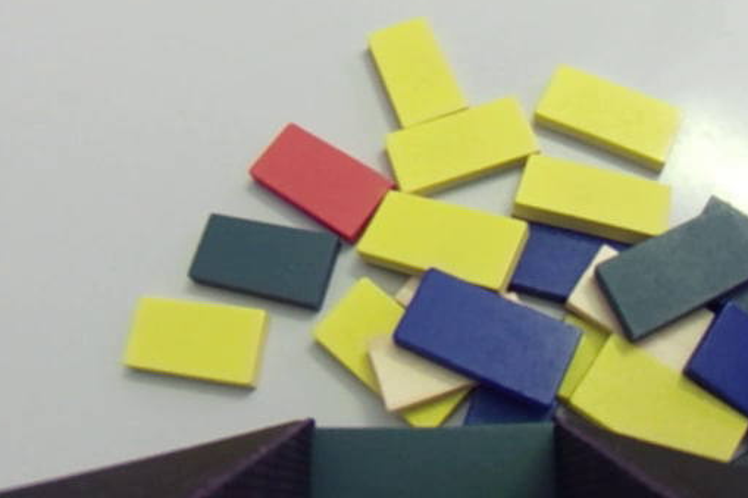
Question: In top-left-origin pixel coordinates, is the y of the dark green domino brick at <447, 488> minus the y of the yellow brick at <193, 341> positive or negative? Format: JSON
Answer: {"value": "positive"}

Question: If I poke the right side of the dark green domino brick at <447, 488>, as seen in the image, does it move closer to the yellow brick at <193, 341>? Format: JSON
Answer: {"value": "yes"}

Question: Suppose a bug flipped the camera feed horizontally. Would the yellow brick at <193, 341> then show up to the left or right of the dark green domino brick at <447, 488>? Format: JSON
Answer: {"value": "right"}

